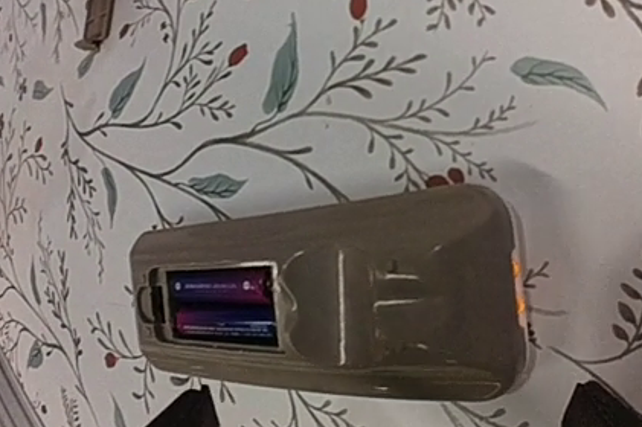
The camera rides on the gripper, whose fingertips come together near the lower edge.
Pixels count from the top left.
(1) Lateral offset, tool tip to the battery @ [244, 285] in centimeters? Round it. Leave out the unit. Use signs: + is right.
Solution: -4
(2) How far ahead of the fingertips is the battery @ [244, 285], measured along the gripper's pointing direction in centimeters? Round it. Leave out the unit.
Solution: 4
